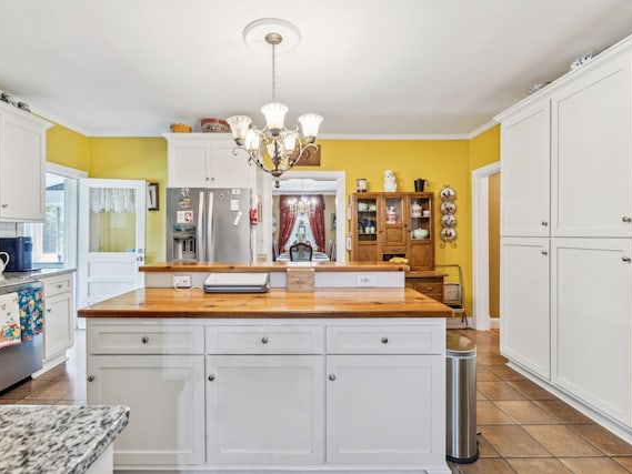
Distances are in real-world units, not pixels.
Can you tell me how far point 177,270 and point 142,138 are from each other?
123 inches

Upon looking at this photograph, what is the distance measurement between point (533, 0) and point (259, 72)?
1915mm

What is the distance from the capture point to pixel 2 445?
0.57 metres

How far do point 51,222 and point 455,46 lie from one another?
5.48 metres

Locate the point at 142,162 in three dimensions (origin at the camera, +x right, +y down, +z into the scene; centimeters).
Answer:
(-223, -96, 481)

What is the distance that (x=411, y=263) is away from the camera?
4744 millimetres

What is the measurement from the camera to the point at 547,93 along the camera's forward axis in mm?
2747

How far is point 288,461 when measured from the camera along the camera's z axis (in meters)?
1.77

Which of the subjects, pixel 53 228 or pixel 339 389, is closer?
pixel 339 389

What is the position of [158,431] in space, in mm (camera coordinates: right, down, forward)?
(-749, 922, 1775)

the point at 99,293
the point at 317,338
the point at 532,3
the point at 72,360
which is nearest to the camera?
the point at 317,338

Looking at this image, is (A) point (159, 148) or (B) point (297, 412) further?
(A) point (159, 148)

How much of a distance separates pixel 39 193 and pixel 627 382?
4.72 metres

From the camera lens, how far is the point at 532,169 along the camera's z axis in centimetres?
294

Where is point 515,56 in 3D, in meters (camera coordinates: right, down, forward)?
(1.48, -1.34, 2.77)

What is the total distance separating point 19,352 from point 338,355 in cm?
271

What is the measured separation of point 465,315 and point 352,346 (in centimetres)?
366

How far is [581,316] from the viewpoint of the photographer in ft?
8.11

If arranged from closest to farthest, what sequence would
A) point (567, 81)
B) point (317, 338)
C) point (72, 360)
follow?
point (317, 338)
point (567, 81)
point (72, 360)

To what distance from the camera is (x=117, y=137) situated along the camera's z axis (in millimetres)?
4812

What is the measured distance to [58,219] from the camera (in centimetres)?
524

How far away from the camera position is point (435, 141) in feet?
16.3

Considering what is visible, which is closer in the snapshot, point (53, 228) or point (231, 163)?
point (231, 163)
